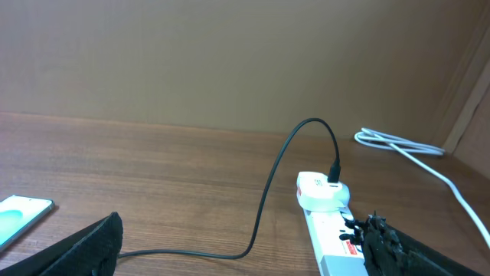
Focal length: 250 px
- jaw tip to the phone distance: 37 centimeters.
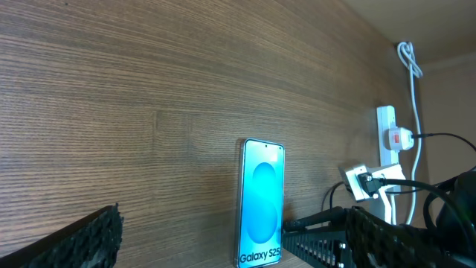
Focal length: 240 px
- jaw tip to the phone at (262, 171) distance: 20 centimeters.
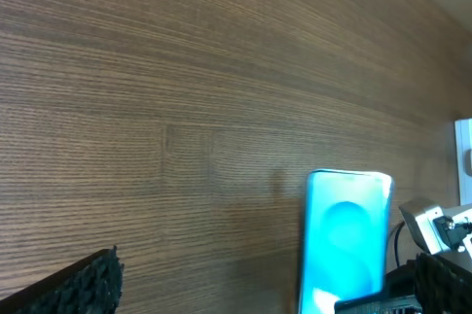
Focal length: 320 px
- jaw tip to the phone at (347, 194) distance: 17 centimeters.
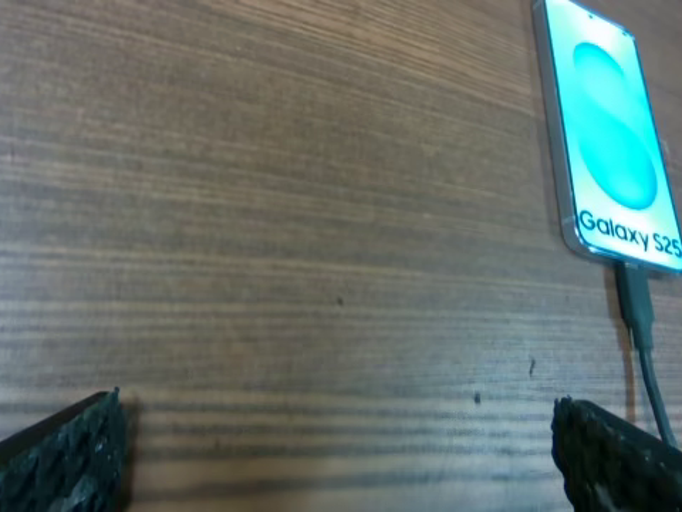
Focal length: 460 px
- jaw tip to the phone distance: 17 centimeters.
